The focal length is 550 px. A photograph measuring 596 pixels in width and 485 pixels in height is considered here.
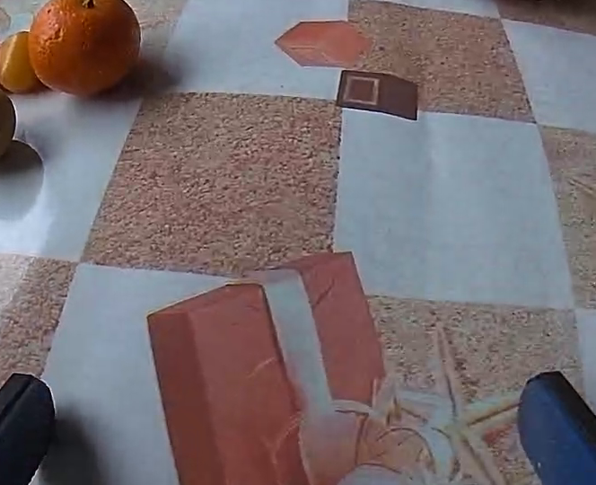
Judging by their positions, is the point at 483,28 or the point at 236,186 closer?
the point at 236,186

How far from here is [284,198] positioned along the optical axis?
147 mm

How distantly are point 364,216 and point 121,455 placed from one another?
84 mm

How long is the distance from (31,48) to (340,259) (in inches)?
4.61

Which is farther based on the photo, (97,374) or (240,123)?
(240,123)

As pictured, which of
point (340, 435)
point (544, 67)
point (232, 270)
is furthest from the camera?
point (544, 67)

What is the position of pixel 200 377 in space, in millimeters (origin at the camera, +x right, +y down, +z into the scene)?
(-21, 30, 118)

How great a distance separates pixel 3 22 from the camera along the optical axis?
20.3 centimetres

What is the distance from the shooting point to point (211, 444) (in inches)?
4.31

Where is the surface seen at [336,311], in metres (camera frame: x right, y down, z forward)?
(0.009, 0.016, 0.128)

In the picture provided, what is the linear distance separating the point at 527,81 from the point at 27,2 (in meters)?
0.214

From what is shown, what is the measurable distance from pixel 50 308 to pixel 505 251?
0.117 m

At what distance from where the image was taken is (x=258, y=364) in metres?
0.120

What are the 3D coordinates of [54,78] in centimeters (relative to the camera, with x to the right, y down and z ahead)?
(-7.6, -5.1, 15.6)

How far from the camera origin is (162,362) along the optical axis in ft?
0.393

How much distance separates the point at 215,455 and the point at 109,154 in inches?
3.70

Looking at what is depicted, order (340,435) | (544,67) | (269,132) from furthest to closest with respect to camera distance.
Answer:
1. (544,67)
2. (269,132)
3. (340,435)

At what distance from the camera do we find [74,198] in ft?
0.479

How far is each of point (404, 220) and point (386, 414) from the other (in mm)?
52

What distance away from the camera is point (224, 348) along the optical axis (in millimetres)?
122

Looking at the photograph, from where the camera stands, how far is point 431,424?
11.2cm

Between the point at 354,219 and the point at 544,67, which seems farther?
the point at 544,67

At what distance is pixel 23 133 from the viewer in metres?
0.162
